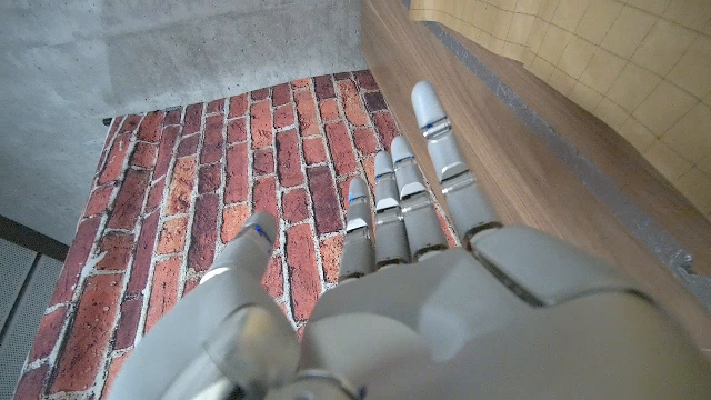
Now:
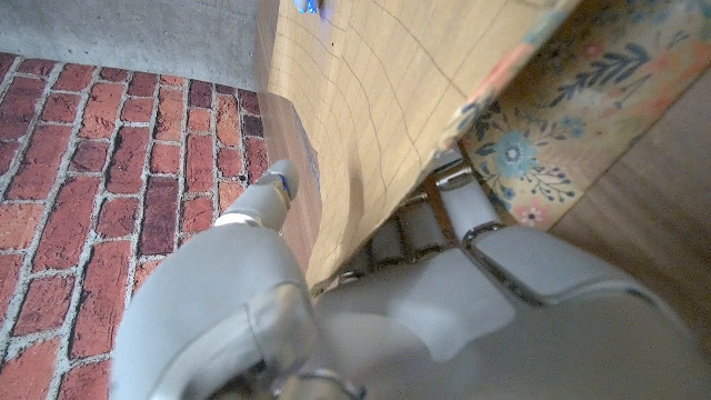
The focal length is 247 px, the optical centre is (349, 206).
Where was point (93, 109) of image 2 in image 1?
[255, 125]
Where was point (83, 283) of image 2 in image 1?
[287, 261]
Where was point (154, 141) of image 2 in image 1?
[302, 138]
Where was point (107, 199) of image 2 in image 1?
[283, 192]
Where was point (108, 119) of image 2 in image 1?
[266, 130]
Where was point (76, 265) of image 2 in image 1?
[279, 247]
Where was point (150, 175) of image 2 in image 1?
[307, 166]
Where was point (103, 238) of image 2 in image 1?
[290, 223]
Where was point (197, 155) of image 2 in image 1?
[336, 141]
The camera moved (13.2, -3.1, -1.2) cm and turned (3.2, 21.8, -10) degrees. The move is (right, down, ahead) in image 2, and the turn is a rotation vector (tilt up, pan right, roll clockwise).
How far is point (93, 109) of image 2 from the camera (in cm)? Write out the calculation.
Same point in image 1: (255, 125)
Lens distortion: small, but non-square pixels can throw off triangulation
Estimated depth: about 59.2 cm
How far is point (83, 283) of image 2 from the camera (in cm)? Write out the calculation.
Same point in image 1: (287, 261)
Lens distortion: small
Without the rotation = (287, 261) rotated by (-3.2, -21.8, 10) degrees = (156, 265)
Shift in x = 156 - 83 = 73 px
Pixels from centre = 156 - 349 = -193 px
Depth = (focal length * move right - pixels from centre * move ahead) / shift = (247 * 13.2 - (-193) * (-1.2)) / 73 = (3260.4 - 231.6) / 73 = 3028.8 / 73 = 41.5 cm
